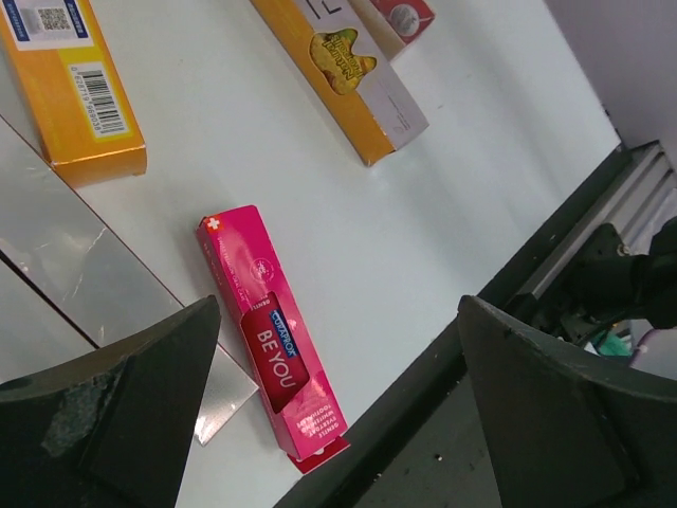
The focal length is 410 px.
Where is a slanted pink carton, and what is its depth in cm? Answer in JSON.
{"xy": [299, 401], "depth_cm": 25.6}
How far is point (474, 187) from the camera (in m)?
0.406
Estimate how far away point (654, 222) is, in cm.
55.0
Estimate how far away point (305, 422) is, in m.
0.255
